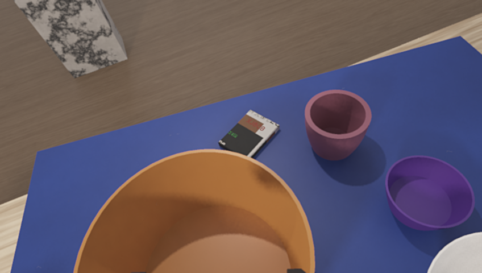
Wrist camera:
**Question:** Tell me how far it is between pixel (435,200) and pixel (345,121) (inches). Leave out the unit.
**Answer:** 4.0

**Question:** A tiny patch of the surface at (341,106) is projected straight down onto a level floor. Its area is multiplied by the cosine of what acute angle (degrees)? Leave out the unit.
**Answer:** 84

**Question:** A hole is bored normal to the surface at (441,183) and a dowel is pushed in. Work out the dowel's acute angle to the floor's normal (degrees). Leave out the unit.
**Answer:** 72

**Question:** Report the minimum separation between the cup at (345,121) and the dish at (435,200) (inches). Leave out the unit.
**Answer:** 1.3

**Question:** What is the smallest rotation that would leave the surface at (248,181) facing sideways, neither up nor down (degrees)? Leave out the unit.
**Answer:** 7

